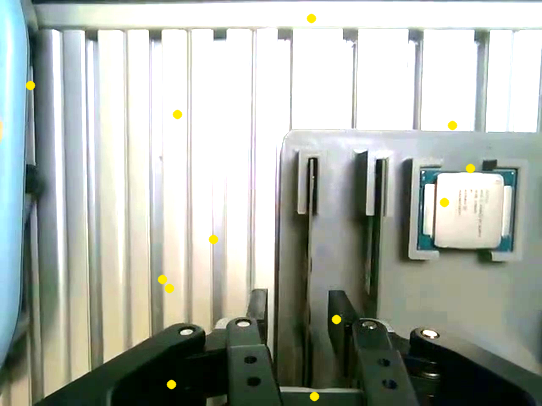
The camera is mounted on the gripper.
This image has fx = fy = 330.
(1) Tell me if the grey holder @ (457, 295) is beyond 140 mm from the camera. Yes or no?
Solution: yes
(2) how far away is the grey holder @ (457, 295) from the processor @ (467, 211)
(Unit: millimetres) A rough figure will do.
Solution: 54 mm
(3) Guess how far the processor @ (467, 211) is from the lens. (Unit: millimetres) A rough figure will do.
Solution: 183 mm
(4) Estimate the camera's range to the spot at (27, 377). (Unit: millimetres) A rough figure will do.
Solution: 215 mm
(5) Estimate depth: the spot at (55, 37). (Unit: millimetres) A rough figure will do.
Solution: 205 mm
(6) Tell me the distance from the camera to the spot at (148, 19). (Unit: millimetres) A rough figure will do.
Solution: 204 mm
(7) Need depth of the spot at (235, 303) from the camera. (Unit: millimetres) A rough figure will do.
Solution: 210 mm
